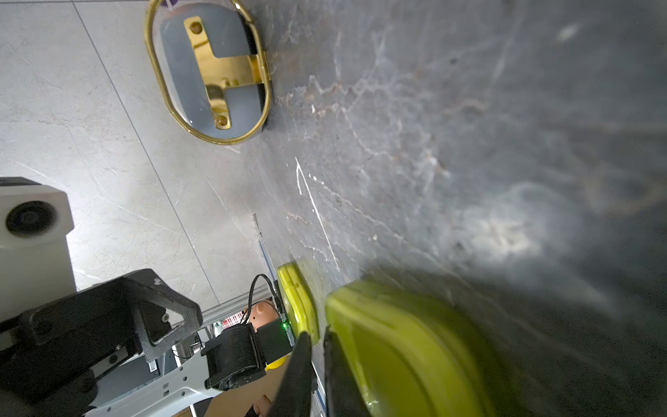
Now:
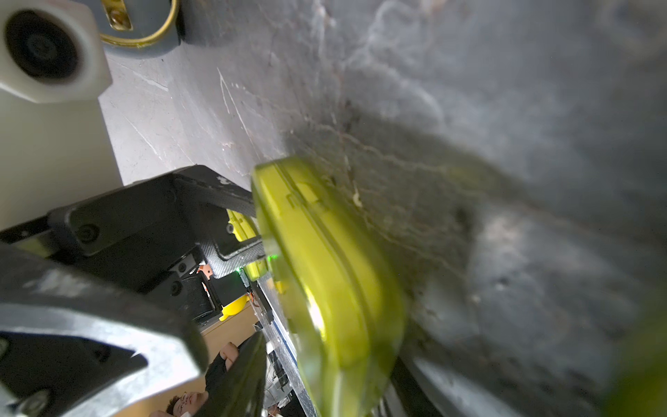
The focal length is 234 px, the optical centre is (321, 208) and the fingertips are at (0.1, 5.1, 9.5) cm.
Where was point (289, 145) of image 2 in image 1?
[370, 248]
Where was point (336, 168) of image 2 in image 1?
[432, 295]
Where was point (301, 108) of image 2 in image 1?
[391, 225]
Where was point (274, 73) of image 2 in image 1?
[361, 185]
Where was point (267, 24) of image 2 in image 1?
[360, 148]
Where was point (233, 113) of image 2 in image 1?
[305, 196]
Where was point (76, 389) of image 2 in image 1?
out of view
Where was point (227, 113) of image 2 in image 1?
[299, 194]
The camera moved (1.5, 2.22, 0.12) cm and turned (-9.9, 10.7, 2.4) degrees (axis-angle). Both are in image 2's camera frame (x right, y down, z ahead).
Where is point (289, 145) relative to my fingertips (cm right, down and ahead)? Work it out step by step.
Match in image 1: (370, 248)
Lens distortion: small, but non-square pixels can throw off triangulation
Depth ~ 9.6 cm
Right of the camera ~ -1.3 cm
Down from the camera ~ -2.4 cm
Offset = (right, down, depth) - fingertips = (-1.3, -2.4, 9.6) - (0.1, 5.1, 9.5) = (-1.4, -7.5, 0.1) cm
Between the fingers? no
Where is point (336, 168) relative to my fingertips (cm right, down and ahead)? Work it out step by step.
Match in image 1: (432, 295)
Lens distortion: small, but non-square pixels can throw off triangulation
Depth ~ 7.6 cm
Right of the camera = (x - centre x) * depth / focal length = (336 - 321) * 7.6 / 234 = 0.5 cm
Down from the camera = (y - centre y) * depth / focal length = (168 - 208) * 7.6 / 234 = -1.3 cm
Offset = (right, down, depth) - fingertips = (0.5, -1.3, 7.6) - (0.1, 5.1, 9.5) = (0.4, -6.4, -1.9) cm
Between the fingers? no
